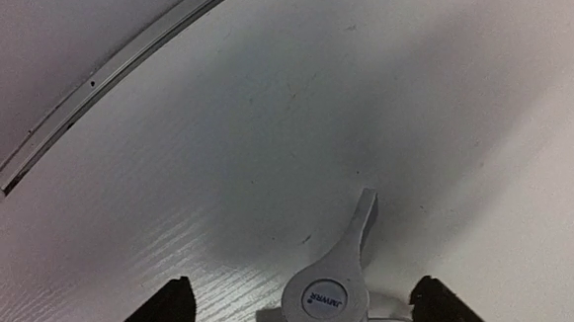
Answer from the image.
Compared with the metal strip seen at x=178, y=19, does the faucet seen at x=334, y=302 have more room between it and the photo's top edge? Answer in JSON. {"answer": "yes"}
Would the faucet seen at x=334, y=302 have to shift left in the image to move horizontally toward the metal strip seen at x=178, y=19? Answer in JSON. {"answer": "yes"}
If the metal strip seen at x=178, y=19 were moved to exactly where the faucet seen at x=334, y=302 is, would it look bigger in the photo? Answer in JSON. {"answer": "yes"}
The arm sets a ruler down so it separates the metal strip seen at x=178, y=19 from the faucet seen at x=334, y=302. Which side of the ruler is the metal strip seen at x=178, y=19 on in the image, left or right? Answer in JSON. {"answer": "left"}
